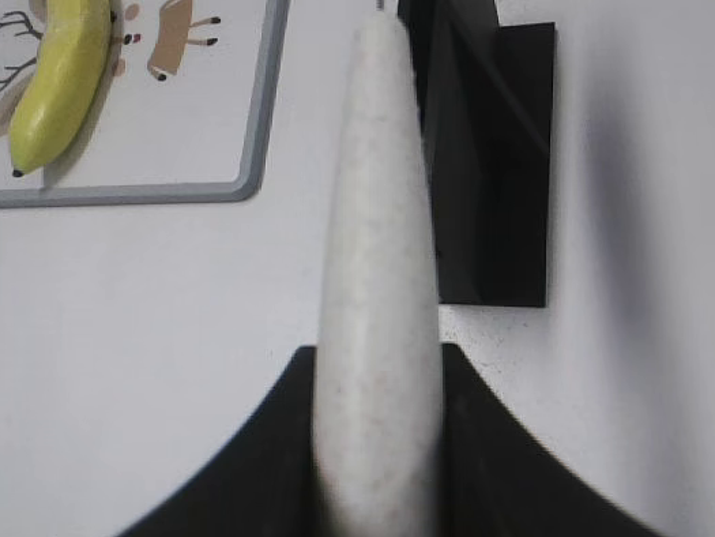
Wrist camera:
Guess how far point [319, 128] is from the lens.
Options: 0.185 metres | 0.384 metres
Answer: 0.384 metres
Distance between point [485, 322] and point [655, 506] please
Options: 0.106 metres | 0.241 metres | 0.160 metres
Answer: 0.106 metres
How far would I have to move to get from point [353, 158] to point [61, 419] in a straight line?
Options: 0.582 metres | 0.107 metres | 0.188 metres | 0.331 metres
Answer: 0.331 metres
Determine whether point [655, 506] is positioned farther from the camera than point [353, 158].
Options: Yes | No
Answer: Yes
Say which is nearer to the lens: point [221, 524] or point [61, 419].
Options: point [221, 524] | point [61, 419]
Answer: point [221, 524]
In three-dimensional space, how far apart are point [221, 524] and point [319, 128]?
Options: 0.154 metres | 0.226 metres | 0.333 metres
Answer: 0.333 metres
